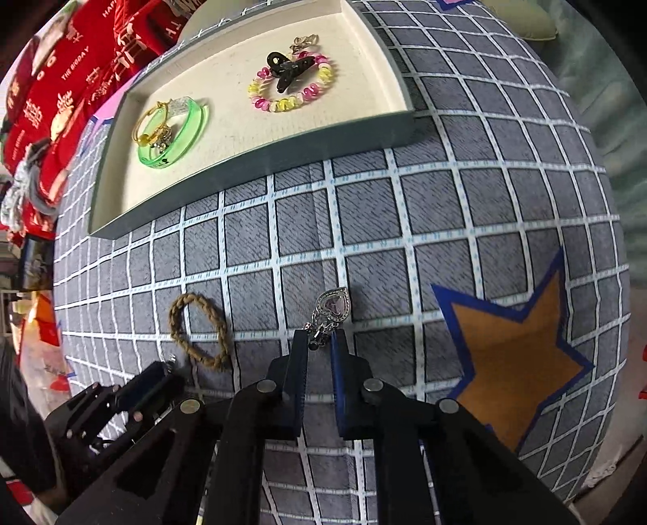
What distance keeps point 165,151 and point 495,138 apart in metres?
0.250

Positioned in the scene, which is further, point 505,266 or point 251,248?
point 251,248

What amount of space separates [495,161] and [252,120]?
173mm

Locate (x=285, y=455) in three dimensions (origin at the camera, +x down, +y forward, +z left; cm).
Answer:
(12.6, 14.0, 2.2)

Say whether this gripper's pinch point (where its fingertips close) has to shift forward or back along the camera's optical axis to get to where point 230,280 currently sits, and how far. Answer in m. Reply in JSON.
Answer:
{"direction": "forward", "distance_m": 0.026}

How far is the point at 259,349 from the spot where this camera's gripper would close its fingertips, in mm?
42

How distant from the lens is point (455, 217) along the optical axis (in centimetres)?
12.3

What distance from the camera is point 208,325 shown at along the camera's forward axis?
6.22 inches

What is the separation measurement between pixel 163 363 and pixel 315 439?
0.131 metres

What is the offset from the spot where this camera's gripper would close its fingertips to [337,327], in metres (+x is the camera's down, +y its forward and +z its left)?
(-0.009, 0.004, -0.010)

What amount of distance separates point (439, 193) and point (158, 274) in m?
0.210

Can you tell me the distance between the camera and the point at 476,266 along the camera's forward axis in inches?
4.69

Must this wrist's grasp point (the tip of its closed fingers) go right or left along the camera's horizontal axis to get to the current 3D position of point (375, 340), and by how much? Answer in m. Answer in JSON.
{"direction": "right", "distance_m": 0.031}

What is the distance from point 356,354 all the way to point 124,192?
0.883 feet

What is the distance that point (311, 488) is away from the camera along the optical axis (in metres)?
0.134

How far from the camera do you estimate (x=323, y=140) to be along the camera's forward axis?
119mm

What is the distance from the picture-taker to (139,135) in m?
0.197

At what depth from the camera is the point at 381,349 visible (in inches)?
5.12

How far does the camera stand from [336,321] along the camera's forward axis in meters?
0.126

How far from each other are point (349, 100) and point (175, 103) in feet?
0.540

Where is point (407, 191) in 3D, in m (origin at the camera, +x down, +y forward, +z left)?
(-0.049, 0.130, -0.052)

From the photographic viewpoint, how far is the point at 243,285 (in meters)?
0.152

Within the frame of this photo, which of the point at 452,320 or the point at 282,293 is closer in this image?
the point at 452,320

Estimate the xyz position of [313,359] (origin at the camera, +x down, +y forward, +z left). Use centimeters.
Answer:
(4.8, 13.9, 0.2)
